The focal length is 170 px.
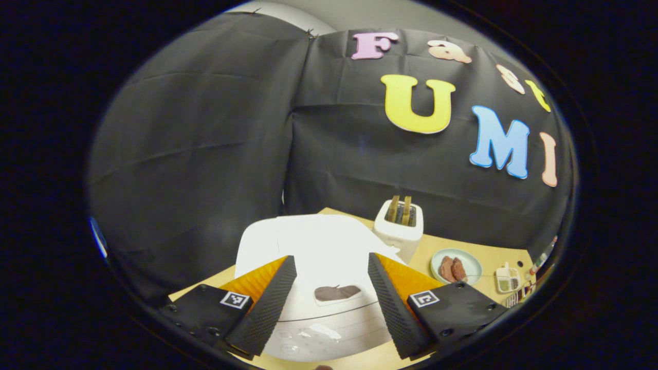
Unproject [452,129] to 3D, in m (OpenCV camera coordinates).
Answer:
(0.524, -0.281, 0.518)

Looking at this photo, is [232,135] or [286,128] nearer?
[232,135]

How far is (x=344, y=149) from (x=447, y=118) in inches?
20.94

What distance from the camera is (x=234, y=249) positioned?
2.488 ft

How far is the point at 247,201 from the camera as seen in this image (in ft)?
2.577

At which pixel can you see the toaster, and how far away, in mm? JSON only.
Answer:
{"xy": [400, 232], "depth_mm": 373}

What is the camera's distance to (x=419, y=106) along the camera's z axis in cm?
57.3

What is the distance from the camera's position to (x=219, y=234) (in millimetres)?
675

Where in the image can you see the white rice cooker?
(314,246)

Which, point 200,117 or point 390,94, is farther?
point 390,94

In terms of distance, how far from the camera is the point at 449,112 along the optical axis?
1.634ft

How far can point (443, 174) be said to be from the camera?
58.8 cm

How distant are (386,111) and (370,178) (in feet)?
1.205

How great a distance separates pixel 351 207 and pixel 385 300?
776 millimetres

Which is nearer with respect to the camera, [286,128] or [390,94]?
[390,94]

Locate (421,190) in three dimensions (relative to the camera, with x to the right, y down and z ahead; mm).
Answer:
(412, 17, 656)

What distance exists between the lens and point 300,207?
1034 millimetres

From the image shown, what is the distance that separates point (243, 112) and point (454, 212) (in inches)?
44.36

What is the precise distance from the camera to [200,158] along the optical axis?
53.7 cm
